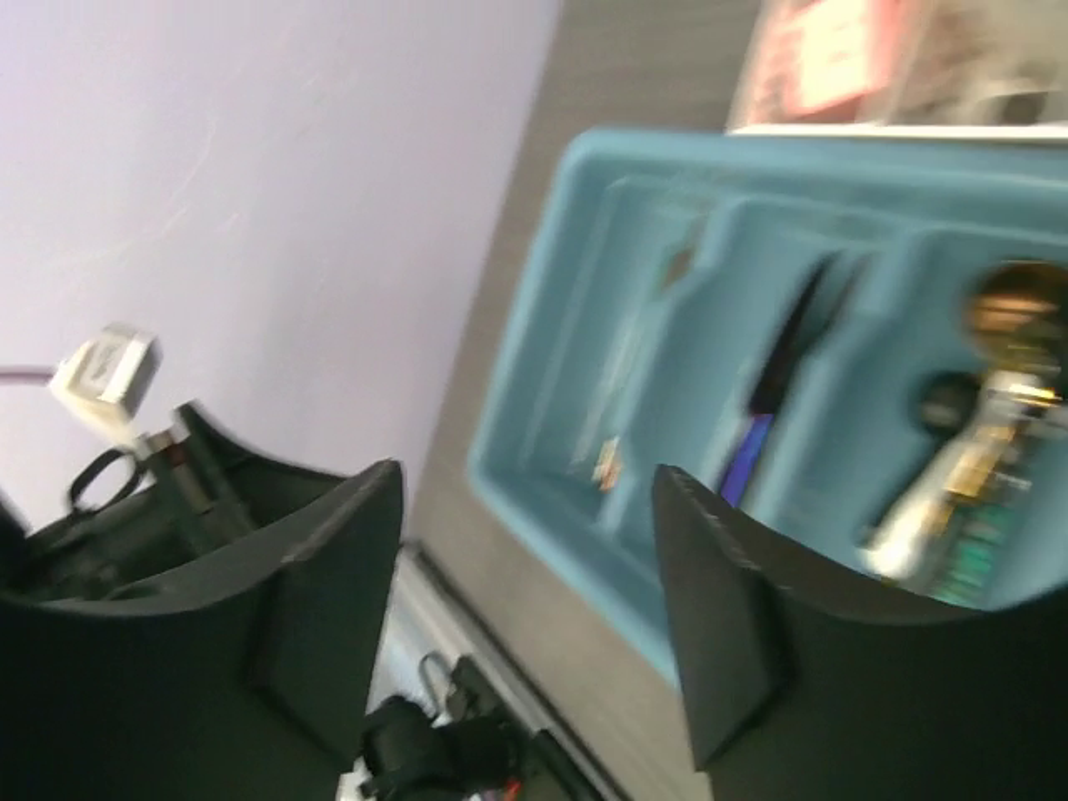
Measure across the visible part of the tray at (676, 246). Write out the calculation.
True size ≈ 30.4 cm
Edges: (563, 578), (863, 140)
Size in pixels = √((863 - 563)² + (578 - 140)²) = 531 px
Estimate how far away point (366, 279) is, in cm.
70.4
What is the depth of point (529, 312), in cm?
51.4
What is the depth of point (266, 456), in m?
0.34
